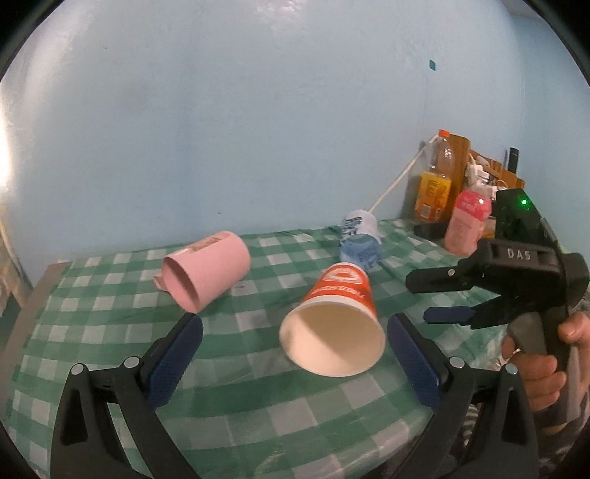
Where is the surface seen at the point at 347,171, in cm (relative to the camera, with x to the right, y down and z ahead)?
(11.4, -16.0, 44.6)

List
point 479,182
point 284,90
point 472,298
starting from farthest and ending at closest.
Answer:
point 479,182 > point 284,90 > point 472,298

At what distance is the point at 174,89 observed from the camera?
25.3cm

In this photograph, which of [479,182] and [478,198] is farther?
[479,182]

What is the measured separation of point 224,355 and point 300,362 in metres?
0.07

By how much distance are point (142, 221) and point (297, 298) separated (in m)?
0.30

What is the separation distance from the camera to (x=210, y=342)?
208 millimetres

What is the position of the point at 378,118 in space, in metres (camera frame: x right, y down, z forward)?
(0.186, -0.280, 0.408)

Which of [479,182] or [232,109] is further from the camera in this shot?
[479,182]

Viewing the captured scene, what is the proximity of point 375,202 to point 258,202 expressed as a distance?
28.6 cm

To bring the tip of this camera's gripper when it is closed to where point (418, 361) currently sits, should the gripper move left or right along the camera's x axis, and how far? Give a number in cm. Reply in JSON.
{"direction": "right", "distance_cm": 5.0}

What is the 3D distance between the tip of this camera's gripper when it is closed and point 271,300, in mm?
149

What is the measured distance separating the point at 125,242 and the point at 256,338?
0.31m

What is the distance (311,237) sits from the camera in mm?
436

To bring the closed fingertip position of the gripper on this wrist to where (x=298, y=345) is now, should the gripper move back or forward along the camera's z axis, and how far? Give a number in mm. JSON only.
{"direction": "forward", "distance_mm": 51}

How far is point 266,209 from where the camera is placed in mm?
421

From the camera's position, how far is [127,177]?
0.29 meters

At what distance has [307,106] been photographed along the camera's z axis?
349mm

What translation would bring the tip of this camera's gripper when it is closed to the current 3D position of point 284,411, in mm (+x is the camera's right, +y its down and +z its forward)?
(-7, 101, 21)

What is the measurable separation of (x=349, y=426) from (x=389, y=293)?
20.1cm

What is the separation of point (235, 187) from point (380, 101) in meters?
0.36

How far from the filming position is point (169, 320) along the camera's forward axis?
22.4cm

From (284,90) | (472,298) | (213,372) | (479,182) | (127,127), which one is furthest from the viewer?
(479,182)

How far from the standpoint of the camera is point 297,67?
0.30 metres

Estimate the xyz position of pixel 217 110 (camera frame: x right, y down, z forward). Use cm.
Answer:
(-12.2, -22.0, 29.9)

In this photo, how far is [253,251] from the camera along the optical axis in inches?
14.75

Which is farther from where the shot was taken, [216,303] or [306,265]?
[306,265]
